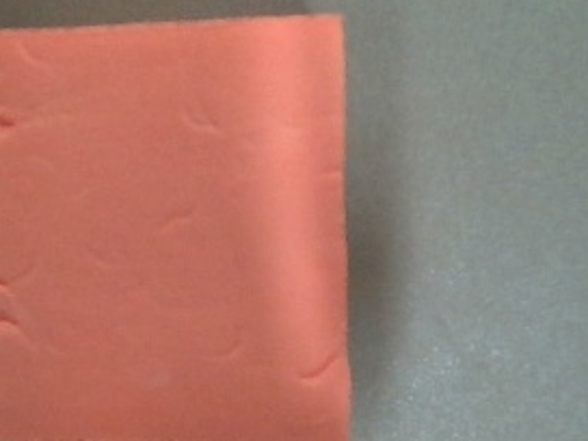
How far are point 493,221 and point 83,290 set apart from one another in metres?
0.093

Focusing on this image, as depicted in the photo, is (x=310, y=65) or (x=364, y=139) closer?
(x=310, y=65)

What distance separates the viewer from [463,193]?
0.576 feet

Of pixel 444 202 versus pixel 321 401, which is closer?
pixel 321 401

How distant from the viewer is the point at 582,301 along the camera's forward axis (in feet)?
0.589

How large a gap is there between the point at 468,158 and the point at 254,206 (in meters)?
0.072

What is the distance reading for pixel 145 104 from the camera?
0.114 meters

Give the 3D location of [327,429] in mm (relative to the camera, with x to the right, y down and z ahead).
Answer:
(5, 31, 122)

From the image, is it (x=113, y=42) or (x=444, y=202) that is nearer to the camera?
(x=113, y=42)

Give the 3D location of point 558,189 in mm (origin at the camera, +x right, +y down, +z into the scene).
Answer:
(54, -6, 176)

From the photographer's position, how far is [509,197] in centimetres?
17.6

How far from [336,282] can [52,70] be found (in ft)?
0.159

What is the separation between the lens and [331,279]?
118mm

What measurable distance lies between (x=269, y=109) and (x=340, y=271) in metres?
0.025

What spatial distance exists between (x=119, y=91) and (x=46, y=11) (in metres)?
0.065

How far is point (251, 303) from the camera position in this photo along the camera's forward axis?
0.118 metres

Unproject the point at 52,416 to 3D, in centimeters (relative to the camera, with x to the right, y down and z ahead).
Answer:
(-3.6, 2.9, 12.0)

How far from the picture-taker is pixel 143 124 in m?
0.114

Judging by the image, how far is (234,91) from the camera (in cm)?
11.4

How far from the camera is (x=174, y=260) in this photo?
11.7 centimetres

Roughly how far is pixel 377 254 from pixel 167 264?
0.229 feet
